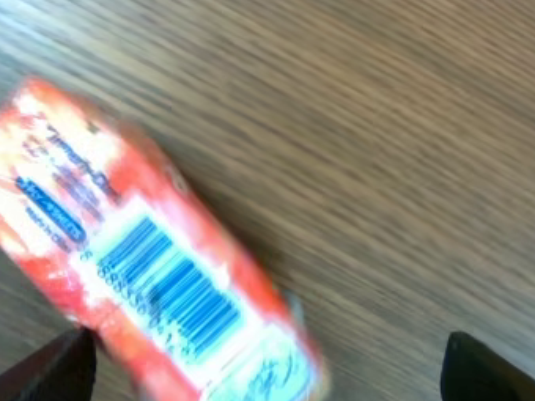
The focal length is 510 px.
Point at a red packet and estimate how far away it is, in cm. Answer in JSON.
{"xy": [68, 184], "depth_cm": 8.4}
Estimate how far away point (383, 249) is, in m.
0.14
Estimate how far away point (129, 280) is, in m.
0.09
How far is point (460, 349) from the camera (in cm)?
8.6
